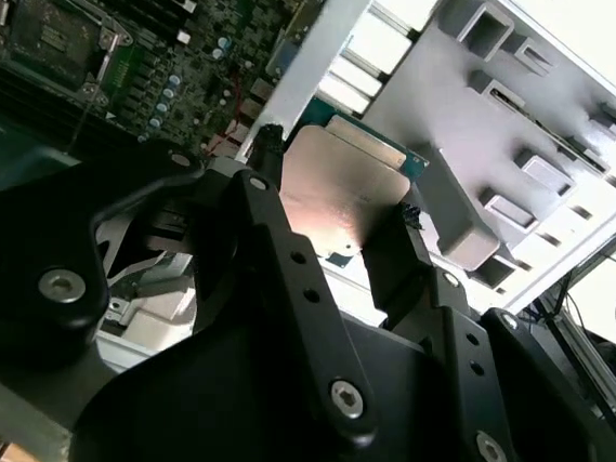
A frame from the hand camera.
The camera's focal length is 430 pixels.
1. Need depth of the spot at <539, 319> from the camera. Use inches. Number only.
47.9
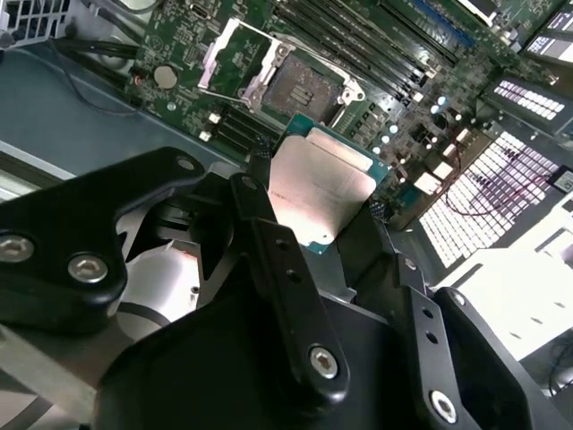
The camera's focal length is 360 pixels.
2. Need depth of the spot at <426, 116> from the camera. Use inches. Number only.
13.4
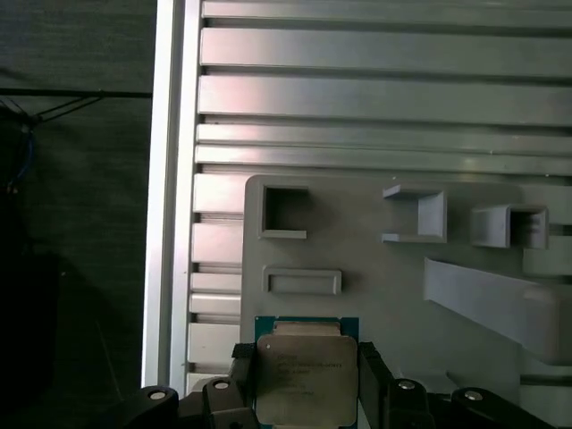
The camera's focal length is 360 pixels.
3. Need depth of the spot at <141, 233> from the camera. Use inches. Number only.
44.4
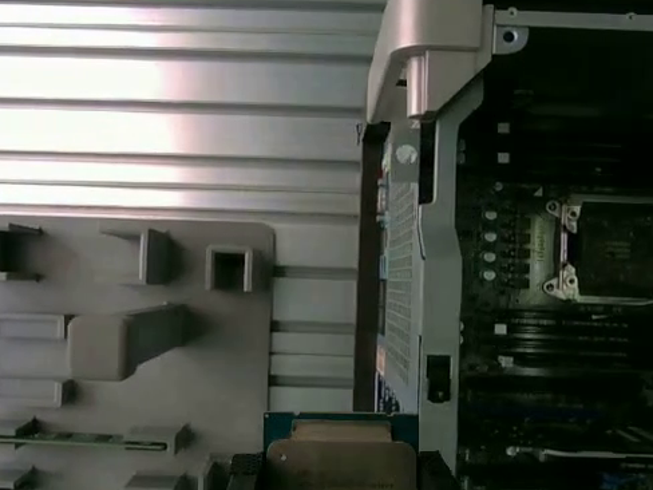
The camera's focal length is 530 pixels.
4. Need depth of the spot at <624, 267> from the camera. Use inches. Number only.
14.6
